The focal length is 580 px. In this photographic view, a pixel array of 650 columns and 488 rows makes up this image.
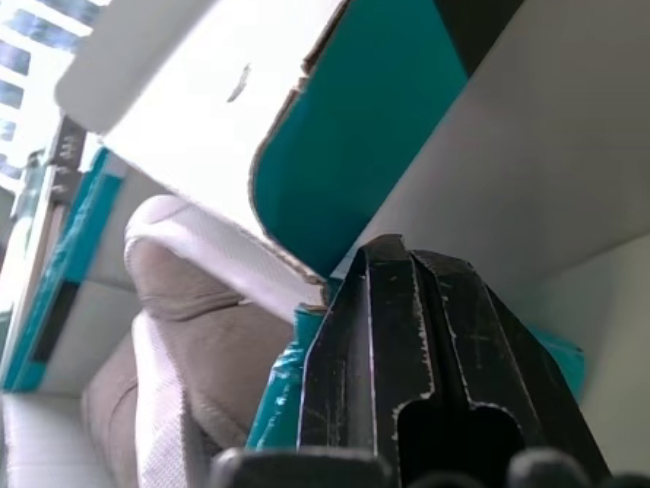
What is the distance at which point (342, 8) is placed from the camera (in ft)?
0.23

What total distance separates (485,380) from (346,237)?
33 mm

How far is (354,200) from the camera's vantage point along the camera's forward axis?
85 mm

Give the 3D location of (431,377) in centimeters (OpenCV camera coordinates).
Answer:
(1.1, 1.4, 6.1)

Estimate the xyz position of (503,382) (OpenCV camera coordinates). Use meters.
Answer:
(0.020, 0.015, 0.062)

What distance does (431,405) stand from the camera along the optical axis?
0.06 m

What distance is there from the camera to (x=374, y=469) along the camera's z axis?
53 millimetres

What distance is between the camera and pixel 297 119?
0.243 feet

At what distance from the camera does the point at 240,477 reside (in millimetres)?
50

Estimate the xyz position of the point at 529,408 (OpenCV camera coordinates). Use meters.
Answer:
(0.022, 0.018, 0.060)

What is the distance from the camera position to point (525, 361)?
0.07m

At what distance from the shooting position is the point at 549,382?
0.07 m

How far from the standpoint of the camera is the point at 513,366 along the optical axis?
0.212ft
